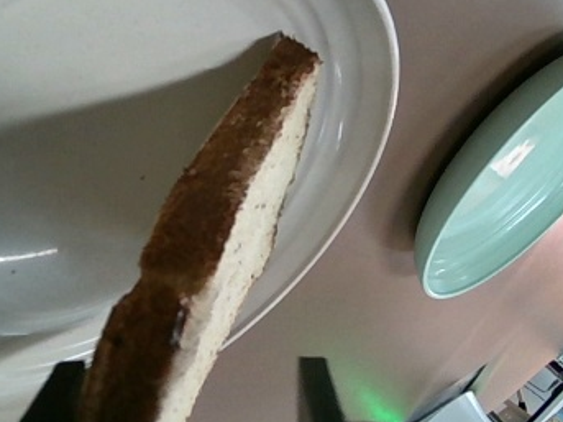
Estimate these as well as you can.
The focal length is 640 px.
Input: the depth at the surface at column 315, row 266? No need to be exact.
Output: roughly 14 in
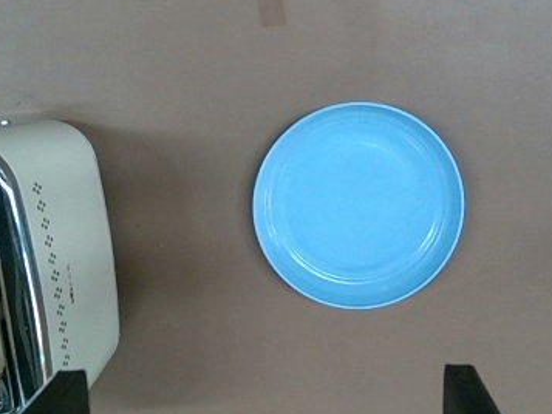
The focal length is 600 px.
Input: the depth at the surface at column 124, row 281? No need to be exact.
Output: roughly 24 in
